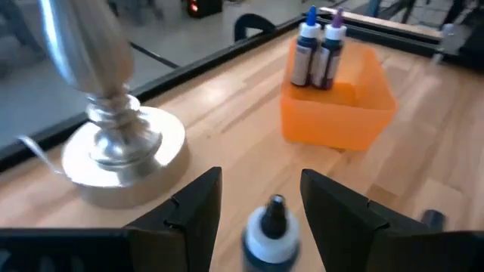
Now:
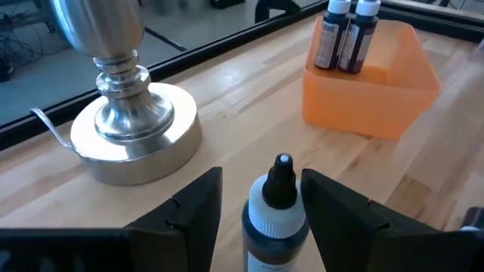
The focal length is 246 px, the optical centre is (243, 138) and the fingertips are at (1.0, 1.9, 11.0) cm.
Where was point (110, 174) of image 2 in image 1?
[104, 198]
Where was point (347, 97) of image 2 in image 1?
[320, 116]
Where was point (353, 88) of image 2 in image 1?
[323, 109]
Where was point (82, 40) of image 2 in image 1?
[77, 78]
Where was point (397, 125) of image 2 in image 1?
[364, 140]
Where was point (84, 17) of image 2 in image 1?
[78, 55]
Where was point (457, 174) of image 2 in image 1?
[416, 181]
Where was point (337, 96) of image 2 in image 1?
[311, 116]
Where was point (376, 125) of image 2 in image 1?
[347, 139]
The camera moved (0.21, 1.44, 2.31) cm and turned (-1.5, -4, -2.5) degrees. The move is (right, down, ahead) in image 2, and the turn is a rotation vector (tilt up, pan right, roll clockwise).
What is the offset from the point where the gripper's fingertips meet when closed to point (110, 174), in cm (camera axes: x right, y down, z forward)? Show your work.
Match in image 1: (104, 198)
Lens distortion: small
With the camera's turn undone = (104, 198) rotated by (1.5, 4, 2.5) degrees = (124, 184)
Parallax in x = 124 - 110 = 14 px
Pixels from centre = 124 - 243 = -119 px
Depth = (focal length * move right - pixels from centre * move ahead) / parallax = (246 * 0.21 - (-119) * 2.31) / 14 = (51.66 - (-274.89)) / 14 = 326.55 / 14 = 23.3 cm
Right of the camera ≈ -12.7 cm
Down from the camera ≈ 3.4 cm
Offset = (right, down, depth) - fingertips = (-12.7, 3.4, 23.3) - (1.0, 1.9, 11.0) = (-13.7, 1.5, 12.3) cm
Is that point where the fingertips would close? no
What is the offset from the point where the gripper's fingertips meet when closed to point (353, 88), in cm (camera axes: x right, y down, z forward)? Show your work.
Match in image 1: (323, 109)
Lens distortion: small
With the camera's turn undone = (323, 109) rotated by (1.5, 4, 2.5) degrees = (344, 106)
Parallax in y = 106 - 88 = 18 px
Pixels from centre = 106 - 138 = -32 px
Depth = (focal length * move down - pixels from centre * move ahead) / parallax = (246 * 1.44 - (-32) * 2.31) / 18 = (354.24 - (-73.92)) / 18 = 428.16 / 18 = 23.8 cm
Right of the camera ≈ 10.7 cm
Down from the camera ≈ -5.0 cm
Offset = (right, down, depth) - fingertips = (10.7, -5.0, 23.8) - (1.0, 1.9, 11.0) = (9.7, -6.9, 12.8) cm
Is that point where the fingertips would close? no
